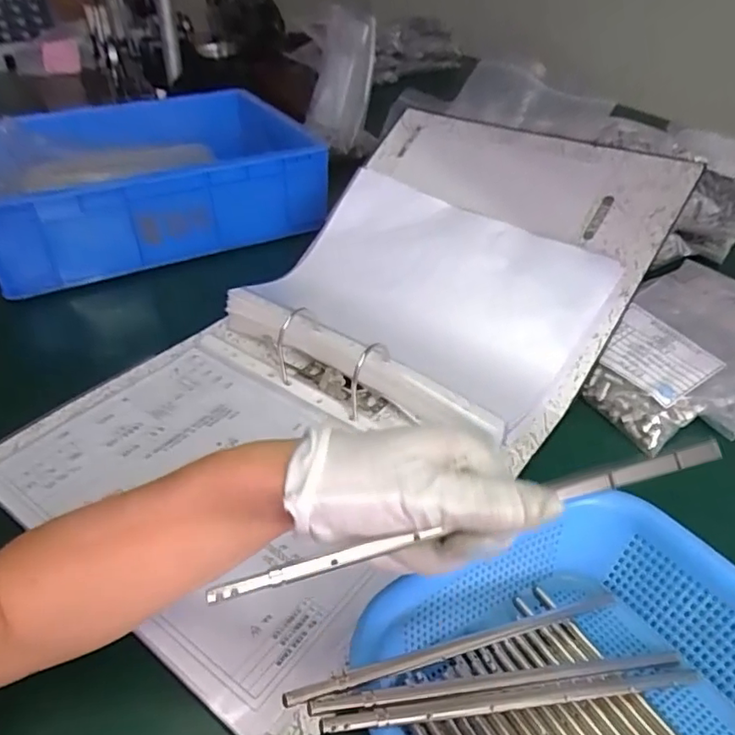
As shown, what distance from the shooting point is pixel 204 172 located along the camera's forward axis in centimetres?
61.7

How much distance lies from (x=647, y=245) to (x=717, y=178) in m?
0.244

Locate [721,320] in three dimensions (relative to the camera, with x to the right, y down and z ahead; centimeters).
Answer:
(32.4, -4.1, 52.2)

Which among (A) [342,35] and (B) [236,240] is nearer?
(B) [236,240]

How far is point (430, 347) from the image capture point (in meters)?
0.522

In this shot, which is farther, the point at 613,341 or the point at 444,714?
the point at 613,341

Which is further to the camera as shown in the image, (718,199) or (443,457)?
(718,199)

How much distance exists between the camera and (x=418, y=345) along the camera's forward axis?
1.727ft

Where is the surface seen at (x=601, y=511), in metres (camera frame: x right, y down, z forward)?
(0.141, 0.087, 0.334)

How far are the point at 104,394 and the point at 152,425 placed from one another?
6.2 cm

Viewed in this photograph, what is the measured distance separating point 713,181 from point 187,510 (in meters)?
0.716

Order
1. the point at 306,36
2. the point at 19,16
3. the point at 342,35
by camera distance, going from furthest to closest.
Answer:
the point at 19,16 → the point at 306,36 → the point at 342,35

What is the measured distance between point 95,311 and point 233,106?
0.335 metres

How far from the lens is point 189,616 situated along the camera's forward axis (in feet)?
1.081

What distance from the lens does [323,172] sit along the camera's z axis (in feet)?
2.289

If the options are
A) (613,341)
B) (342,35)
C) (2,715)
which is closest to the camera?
(2,715)

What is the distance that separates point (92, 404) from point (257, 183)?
1.078 ft

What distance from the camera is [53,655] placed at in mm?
283

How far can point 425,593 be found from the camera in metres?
0.299

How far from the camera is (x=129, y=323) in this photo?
2.178 feet

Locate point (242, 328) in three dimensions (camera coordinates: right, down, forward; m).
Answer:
(-0.123, -0.037, 0.556)

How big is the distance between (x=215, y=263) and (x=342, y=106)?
0.358 metres

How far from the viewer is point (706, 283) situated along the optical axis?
0.580 meters
